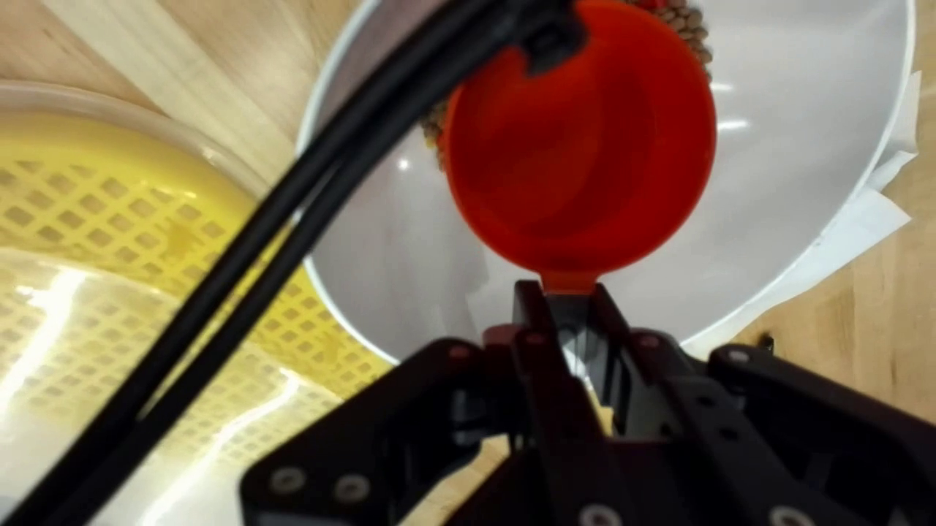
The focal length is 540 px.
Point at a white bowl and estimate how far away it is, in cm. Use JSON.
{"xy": [790, 168], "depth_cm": 18.8}
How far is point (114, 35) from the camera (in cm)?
16.7
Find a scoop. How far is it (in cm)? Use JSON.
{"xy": [578, 147], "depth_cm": 18.5}
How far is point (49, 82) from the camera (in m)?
0.173
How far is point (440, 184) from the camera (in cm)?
20.4
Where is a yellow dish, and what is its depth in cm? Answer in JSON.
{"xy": [88, 212], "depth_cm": 18.7}
